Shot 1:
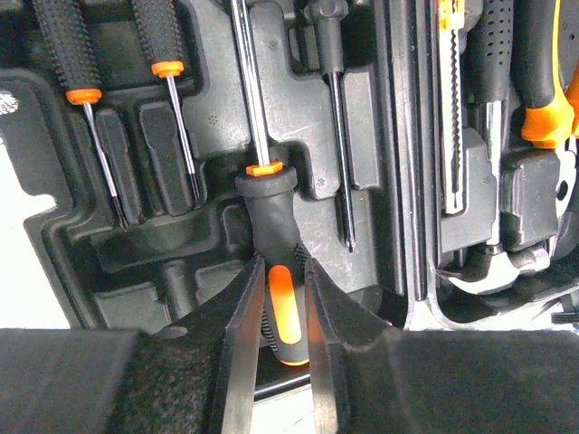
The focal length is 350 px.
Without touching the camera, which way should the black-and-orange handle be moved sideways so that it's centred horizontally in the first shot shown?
left

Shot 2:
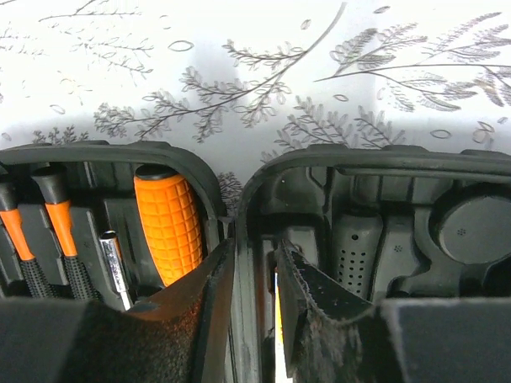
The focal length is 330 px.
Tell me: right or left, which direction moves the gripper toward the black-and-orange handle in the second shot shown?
left

